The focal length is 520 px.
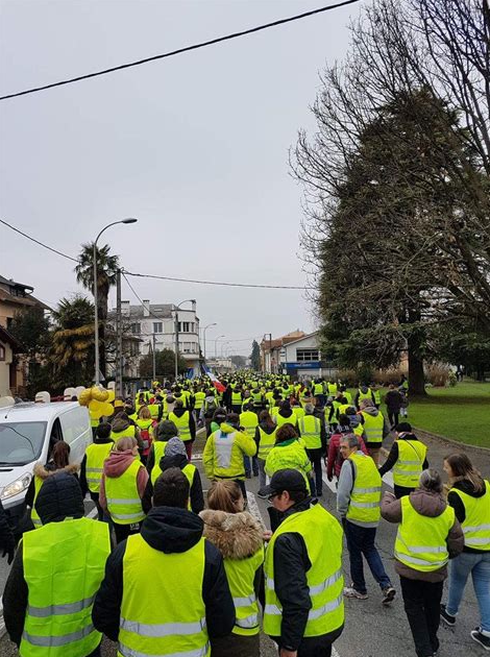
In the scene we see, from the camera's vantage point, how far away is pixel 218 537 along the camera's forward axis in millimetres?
3013

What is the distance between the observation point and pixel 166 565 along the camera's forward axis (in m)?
2.57

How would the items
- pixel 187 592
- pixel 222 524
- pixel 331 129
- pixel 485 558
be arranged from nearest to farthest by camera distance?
1. pixel 187 592
2. pixel 222 524
3. pixel 485 558
4. pixel 331 129

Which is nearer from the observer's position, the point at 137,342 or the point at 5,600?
the point at 5,600

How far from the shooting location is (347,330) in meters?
31.5

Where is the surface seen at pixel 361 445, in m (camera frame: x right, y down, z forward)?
(1.33, 1.34, 6.00)

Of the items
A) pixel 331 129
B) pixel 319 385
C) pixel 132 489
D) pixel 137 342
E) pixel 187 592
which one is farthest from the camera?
pixel 137 342

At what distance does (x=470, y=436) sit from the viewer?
16165mm

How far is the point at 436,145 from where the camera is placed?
12407mm

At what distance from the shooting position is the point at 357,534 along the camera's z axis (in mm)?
5363

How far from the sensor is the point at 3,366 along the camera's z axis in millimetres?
30496

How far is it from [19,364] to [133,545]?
38341mm

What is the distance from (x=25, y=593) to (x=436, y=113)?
42.1 ft

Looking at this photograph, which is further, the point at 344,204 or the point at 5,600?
the point at 344,204

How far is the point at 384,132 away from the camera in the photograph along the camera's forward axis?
13.1m

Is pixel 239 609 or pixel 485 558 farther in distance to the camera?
pixel 485 558

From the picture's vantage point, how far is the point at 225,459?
7.54 m

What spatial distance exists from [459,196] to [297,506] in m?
11.5

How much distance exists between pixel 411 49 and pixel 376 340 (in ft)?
44.9

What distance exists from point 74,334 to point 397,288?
24.9 m

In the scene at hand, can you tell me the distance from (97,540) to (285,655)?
125 cm

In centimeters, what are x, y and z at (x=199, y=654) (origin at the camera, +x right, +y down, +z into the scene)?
(-23, 165, 265)

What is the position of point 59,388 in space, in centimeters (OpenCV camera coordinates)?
(-1161, 376, 3284)
